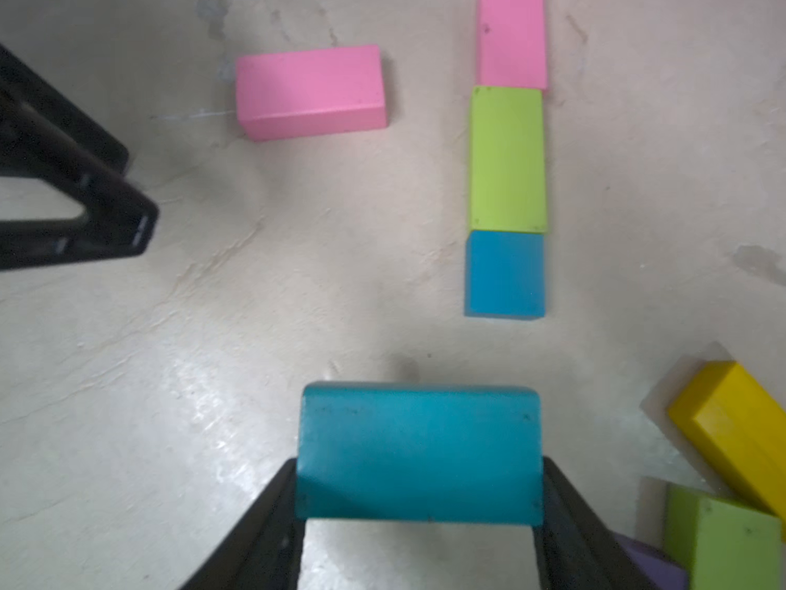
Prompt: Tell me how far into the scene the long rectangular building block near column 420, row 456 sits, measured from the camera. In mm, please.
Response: 88mm

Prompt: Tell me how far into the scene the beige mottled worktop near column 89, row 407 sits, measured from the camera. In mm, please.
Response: 133mm

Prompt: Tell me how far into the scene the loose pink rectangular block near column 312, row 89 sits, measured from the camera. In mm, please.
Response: 147mm

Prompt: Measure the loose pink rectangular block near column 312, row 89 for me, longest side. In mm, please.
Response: 61mm

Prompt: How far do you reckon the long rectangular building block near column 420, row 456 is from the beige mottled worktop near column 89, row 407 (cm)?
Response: 13.3cm

